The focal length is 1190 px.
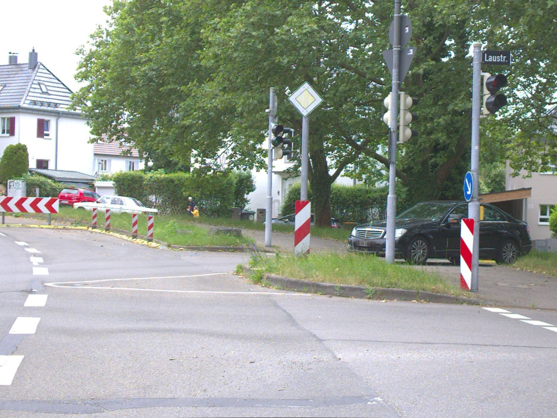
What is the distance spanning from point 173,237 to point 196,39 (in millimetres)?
12511

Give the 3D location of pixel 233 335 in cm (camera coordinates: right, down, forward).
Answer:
(-45, 124, 1180)

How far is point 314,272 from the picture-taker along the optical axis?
17.1 metres

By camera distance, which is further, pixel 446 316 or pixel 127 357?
pixel 446 316

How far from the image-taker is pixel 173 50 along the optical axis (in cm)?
3981

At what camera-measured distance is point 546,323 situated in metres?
14.3

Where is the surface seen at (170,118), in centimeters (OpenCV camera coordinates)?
(-458, -379, 5042)

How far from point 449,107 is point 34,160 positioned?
136ft

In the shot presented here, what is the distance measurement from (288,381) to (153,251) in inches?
693

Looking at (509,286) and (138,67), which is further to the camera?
(138,67)

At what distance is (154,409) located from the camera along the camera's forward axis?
26.6 feet

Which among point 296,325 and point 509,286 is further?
point 509,286

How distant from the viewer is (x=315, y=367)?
9927 millimetres

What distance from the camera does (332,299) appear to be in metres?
15.9

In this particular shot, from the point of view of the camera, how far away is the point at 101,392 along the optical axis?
8654 millimetres

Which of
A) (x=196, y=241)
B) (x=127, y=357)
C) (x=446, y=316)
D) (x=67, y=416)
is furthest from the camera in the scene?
(x=196, y=241)

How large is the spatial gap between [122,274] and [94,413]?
12010 millimetres

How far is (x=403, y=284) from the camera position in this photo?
1622 cm

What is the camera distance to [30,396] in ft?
27.6

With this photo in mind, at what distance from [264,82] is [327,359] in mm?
24308

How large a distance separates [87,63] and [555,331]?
38.0 metres

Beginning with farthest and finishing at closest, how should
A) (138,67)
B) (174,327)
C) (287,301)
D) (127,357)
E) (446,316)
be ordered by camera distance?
(138,67), (287,301), (446,316), (174,327), (127,357)

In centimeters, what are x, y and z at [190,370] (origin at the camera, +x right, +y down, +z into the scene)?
(-73, 132, 985)
